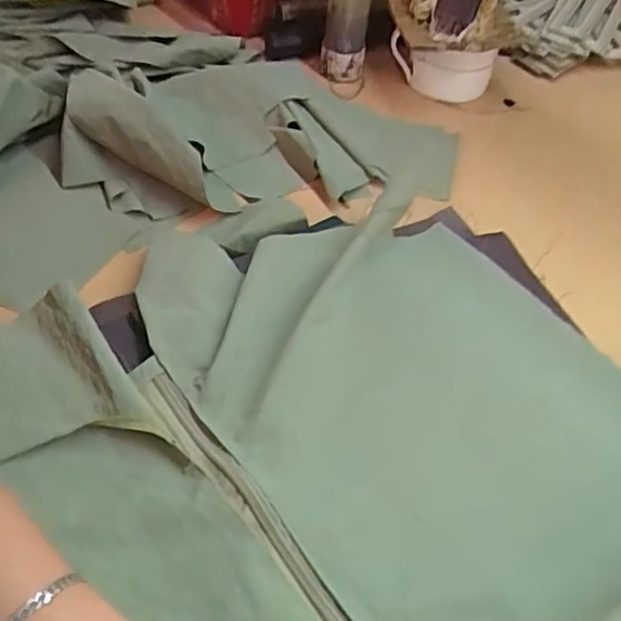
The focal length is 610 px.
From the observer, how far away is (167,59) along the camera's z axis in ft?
2.010

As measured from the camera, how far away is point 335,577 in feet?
0.977

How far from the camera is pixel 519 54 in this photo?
67.0 cm

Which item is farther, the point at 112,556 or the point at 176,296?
the point at 176,296

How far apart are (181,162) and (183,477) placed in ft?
0.832

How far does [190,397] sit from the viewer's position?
0.358m

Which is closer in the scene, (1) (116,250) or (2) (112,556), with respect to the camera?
(2) (112,556)

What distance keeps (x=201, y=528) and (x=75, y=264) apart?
0.244 m

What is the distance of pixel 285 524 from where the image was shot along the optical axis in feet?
1.018

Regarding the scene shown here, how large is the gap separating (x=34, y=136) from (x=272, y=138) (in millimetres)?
206

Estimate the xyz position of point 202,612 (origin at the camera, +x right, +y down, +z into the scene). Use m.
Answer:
(-0.053, 0.147, 0.283)

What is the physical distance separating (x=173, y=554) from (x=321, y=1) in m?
0.619

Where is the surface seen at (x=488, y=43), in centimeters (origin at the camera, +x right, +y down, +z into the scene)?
(16.3, -24.4, 58.2)

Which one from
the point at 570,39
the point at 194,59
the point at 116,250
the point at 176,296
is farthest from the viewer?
the point at 570,39

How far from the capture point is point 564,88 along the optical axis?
0.656 meters

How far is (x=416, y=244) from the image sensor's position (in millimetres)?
497

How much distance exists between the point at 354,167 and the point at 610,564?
1.178 feet

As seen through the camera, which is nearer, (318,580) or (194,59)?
(318,580)

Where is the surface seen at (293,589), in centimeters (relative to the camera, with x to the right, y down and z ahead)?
(-0.9, 13.9, 29.2)

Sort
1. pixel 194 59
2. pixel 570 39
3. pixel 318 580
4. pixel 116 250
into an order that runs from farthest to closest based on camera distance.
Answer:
1. pixel 570 39
2. pixel 194 59
3. pixel 116 250
4. pixel 318 580

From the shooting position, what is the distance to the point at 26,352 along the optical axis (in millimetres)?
367

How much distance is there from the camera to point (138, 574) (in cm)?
29.5

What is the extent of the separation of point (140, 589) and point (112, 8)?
24.65 inches
